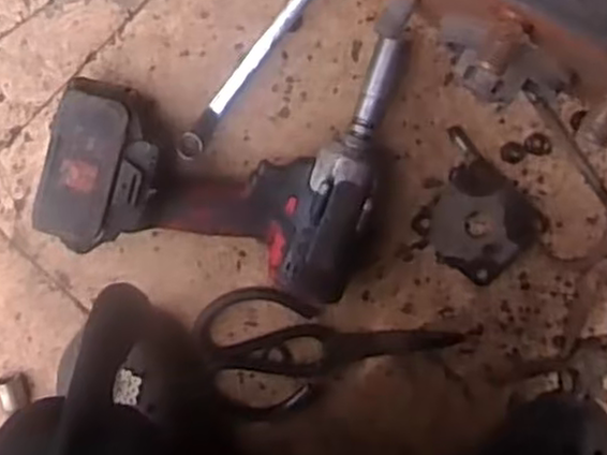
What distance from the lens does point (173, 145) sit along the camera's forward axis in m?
0.605

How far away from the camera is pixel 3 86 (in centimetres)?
59.2

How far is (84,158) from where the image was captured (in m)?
0.540

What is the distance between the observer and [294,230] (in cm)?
59.1

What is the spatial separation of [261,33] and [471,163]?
19.9cm

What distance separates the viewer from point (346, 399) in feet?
2.271

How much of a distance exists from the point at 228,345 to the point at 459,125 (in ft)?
0.861

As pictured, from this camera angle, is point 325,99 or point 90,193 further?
point 325,99

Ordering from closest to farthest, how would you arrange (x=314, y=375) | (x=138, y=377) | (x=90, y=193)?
(x=90, y=193) < (x=138, y=377) < (x=314, y=375)

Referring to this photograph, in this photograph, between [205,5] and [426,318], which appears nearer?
[205,5]

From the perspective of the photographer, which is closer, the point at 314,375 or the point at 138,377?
the point at 138,377

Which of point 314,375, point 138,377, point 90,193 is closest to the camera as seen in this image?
point 90,193

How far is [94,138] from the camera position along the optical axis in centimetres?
53.7

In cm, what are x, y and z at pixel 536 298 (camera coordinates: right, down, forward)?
(19.5, 5.9, 68.0)

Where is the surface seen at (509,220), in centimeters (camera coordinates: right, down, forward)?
(16.7, -0.7, 65.2)

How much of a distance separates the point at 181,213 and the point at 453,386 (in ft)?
0.925

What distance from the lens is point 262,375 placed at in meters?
0.675

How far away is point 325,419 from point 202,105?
291 millimetres

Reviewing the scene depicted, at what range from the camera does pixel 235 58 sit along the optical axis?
0.606 m

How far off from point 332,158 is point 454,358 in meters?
0.219

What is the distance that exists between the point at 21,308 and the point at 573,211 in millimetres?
461

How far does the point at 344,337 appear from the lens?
0.670 metres

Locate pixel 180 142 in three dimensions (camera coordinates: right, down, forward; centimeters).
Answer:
(-9.7, -6.7, 61.2)
